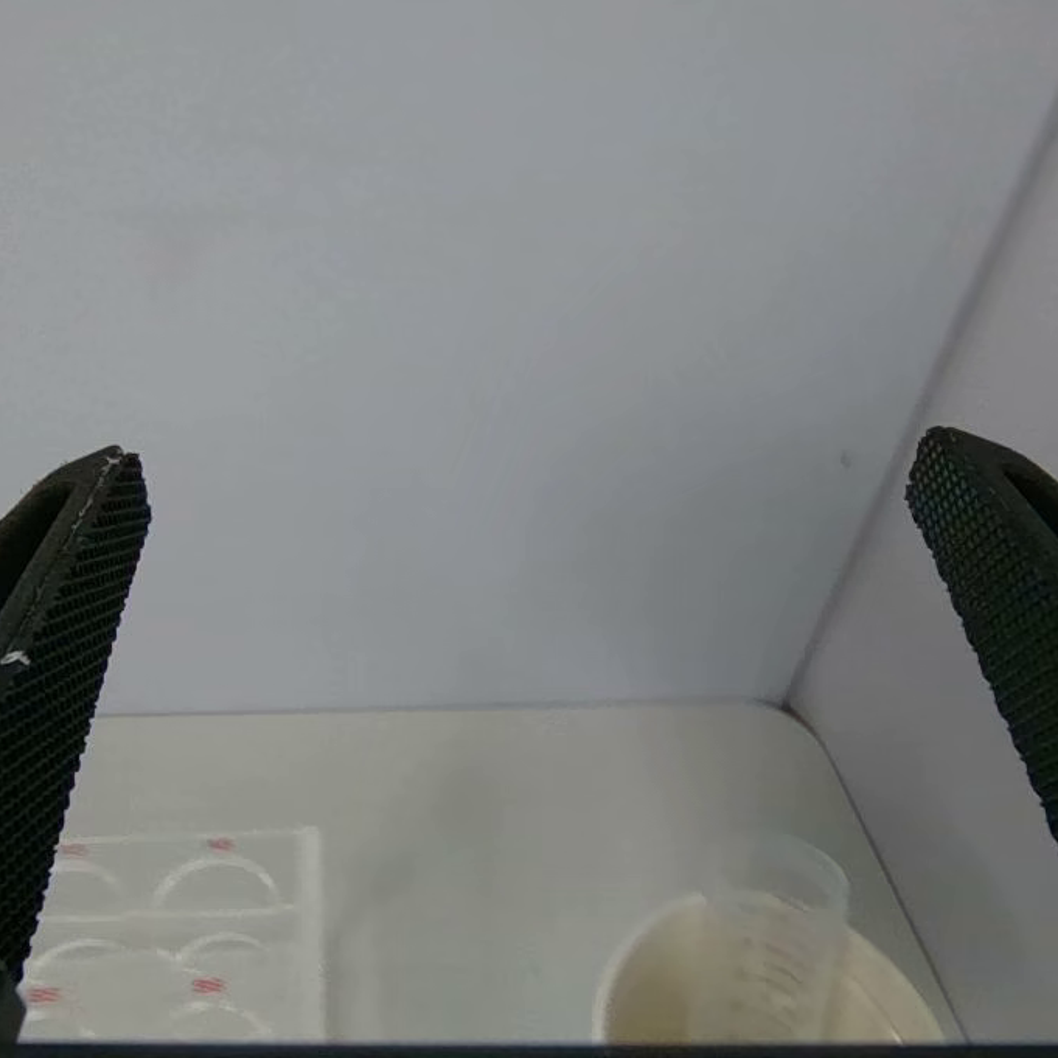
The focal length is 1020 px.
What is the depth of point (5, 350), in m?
0.272
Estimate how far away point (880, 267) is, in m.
0.291
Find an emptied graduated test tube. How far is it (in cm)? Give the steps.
Position in the image: (777, 892)
Edge pixels: (706, 933), (842, 951)
Apparent span = √((842 − 706)² + (951 − 933)²) = 137 px
Physical span ≈ 3.0 cm
Depth = focal length × physical span / apparent span = 1020 × 3.0 / 137 = 22.3 cm
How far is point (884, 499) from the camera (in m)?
0.343
